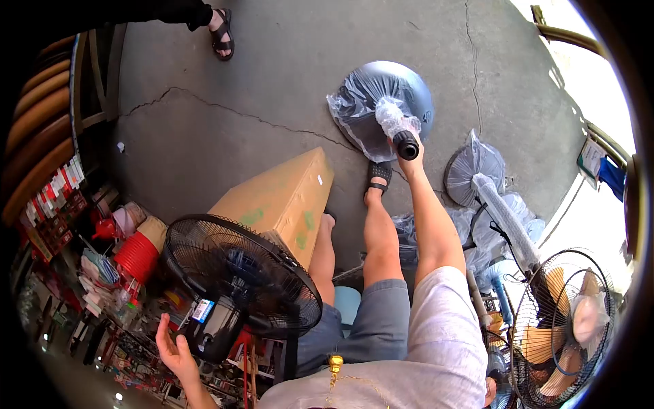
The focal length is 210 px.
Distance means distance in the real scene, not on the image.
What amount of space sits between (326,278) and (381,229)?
0.882 ft

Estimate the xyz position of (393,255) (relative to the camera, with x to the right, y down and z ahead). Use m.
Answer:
(0.211, 0.143, 0.572)

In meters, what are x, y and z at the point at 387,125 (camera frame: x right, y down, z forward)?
(0.164, -0.198, 0.470)

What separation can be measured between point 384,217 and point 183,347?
0.71 meters

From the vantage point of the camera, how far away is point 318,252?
0.82 metres

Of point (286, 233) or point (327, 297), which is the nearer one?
point (286, 233)

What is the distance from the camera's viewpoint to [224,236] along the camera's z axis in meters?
0.41

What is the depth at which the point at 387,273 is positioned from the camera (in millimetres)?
521

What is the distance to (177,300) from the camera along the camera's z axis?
1.92 metres

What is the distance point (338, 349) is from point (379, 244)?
1.096 ft

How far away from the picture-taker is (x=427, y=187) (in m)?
0.38

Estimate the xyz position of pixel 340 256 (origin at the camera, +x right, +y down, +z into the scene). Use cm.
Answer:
(12.4, 31.0, 127.2)

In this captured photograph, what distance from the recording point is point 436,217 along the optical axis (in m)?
0.32

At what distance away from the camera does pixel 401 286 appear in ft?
1.62

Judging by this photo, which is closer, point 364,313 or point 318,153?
point 364,313

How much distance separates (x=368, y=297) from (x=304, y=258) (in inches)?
8.50

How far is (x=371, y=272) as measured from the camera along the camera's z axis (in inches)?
22.03

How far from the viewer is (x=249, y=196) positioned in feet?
2.26

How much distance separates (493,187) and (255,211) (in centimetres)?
90.5

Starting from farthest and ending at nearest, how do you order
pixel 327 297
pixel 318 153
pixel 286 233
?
pixel 318 153, pixel 327 297, pixel 286 233

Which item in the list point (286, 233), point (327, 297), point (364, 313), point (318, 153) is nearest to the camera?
point (286, 233)

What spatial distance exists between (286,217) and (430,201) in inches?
11.85
